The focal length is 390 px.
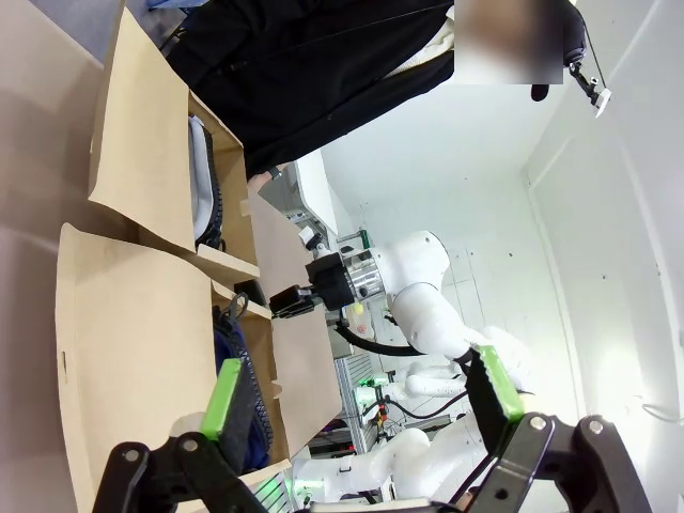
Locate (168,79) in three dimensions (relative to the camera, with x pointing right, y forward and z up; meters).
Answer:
(-0.204, 0.390, 0.214)

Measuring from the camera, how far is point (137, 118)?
1.008 ft

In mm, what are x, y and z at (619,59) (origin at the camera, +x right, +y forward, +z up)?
(1483, 1482, 1084)

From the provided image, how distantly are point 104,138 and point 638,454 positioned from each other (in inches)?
119.68

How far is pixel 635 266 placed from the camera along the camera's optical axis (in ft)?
6.010

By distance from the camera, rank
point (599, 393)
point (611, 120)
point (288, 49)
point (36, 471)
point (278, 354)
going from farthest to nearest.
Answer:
1. point (599, 393)
2. point (611, 120)
3. point (278, 354)
4. point (288, 49)
5. point (36, 471)

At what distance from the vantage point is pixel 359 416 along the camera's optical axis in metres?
1.941

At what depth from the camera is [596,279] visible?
234.1 centimetres

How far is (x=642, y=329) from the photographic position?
181.6 cm

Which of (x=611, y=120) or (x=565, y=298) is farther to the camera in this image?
(x=565, y=298)

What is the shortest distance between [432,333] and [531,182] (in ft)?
10.289

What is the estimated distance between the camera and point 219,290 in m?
0.451

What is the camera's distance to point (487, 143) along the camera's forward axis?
113.62 inches

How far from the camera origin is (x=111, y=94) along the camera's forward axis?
25.8cm

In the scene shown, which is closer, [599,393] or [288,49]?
[288,49]

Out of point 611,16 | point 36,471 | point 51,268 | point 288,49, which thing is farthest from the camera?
point 611,16

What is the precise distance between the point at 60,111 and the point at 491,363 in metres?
0.449

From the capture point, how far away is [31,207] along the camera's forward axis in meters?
0.272

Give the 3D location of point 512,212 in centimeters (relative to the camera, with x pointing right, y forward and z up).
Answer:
(155.2, 328.5, 45.4)

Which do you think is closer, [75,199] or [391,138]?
[75,199]

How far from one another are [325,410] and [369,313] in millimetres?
1432

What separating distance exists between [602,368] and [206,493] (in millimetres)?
3131

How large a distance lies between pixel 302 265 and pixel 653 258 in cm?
189.1
